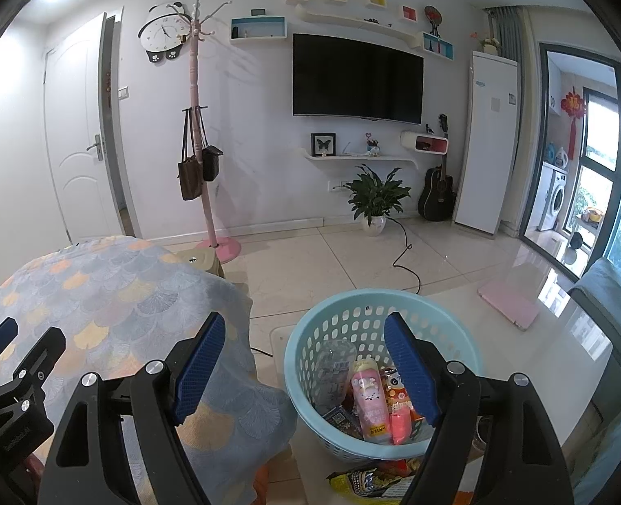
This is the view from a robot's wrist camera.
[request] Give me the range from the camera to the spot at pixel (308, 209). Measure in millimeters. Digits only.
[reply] 1948
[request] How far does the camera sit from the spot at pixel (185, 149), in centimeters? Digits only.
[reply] 130.6
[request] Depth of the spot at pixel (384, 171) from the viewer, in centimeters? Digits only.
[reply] 192.4
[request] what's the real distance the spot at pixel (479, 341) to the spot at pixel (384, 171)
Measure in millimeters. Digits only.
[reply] 1642
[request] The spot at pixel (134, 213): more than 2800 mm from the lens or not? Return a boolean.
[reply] False
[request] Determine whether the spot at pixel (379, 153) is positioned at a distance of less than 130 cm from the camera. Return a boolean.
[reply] False
